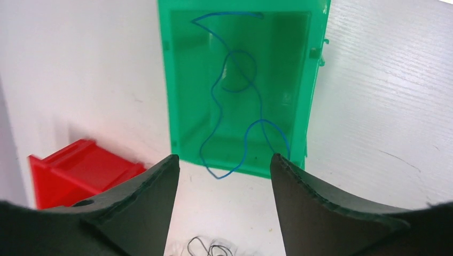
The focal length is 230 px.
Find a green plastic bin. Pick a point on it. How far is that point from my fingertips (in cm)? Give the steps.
Where the fingertips would meet: pixel (221, 154), depth ~ 14.9 cm
Green plastic bin: pixel (280, 37), depth ~ 22.9 cm
Ahead = object depth - fingertip depth = 22.9 - 14.9 = 8.0 cm
Right of the fingertips ~ 5.9 cm
Down from the fingertips ~ -10.8 cm
Straight-line distance = sqrt(ahead**2 + right**2 + down**2) = sqrt(8.0**2 + 5.9**2 + (-10.8)**2) = 14.7 cm
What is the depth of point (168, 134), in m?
0.326
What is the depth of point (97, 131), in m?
0.366
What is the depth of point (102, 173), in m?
0.325
